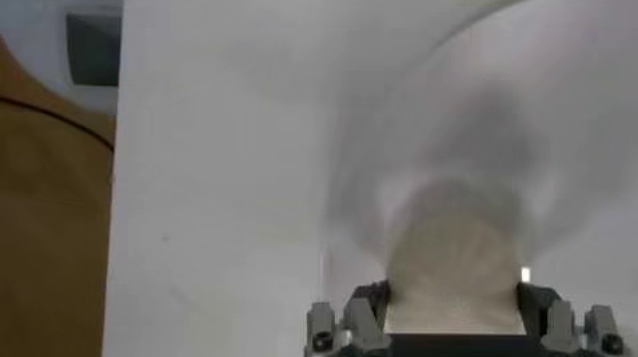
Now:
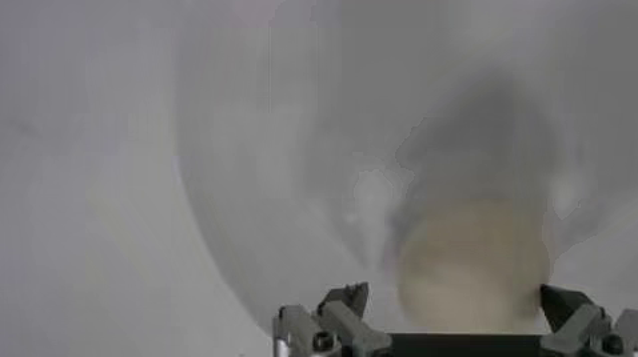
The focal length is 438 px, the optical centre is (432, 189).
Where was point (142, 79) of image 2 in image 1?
[281, 249]
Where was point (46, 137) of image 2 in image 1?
[198, 304]
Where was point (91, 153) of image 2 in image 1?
[236, 317]
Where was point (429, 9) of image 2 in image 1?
[542, 179]
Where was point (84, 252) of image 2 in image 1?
out of view
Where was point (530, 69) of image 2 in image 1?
out of view
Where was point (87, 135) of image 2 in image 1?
[233, 301]
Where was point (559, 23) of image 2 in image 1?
out of view
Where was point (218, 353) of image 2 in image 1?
out of view
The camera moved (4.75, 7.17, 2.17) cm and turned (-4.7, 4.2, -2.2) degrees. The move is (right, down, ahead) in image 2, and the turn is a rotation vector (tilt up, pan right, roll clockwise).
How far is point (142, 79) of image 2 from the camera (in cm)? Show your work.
Same point in image 1: (281, 249)
Lens distortion: small
Corrected for the turn = (281, 249) rotated by (4.7, -4.2, 2.2) degrees = (244, 207)
Shift in y = 207 − 79 = 128 px
Pixels from centre = 207 − 189 = 18 px
Depth = (focal length × move down − pixels from centre × move ahead) ÷ shift = (438 × 7.17 − 18 × 2.17) ÷ 128 = (3140.46 − 39.06) ÷ 128 = 3101.4 ÷ 128 = 24.2 cm
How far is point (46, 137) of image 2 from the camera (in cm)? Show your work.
Same point in image 1: (198, 304)
Lens distortion: small
Corrected for the turn = (198, 304) rotated by (4.7, -4.2, 2.2) degrees = (156, 261)
Shift in y = 261 − 137 = 124 px
Pixels from centre = 261 − 189 = 72 px
Depth = (focal length × move down − pixels from centre × move ahead) ÷ shift = (438 × 7.17 − 72 × 2.17) ÷ 124 = (3140.46 − 156.24) ÷ 124 = 2984.22 ÷ 124 = 24.1 cm
